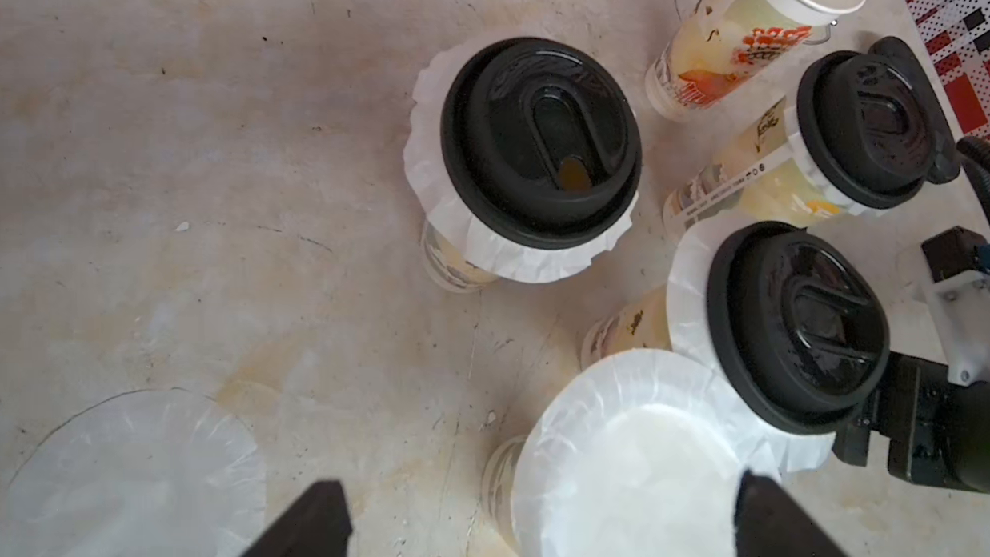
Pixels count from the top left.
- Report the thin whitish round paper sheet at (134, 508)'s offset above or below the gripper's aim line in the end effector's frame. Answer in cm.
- down by 17.2 cm
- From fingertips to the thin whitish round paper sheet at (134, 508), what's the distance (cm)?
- around 29.7 cm
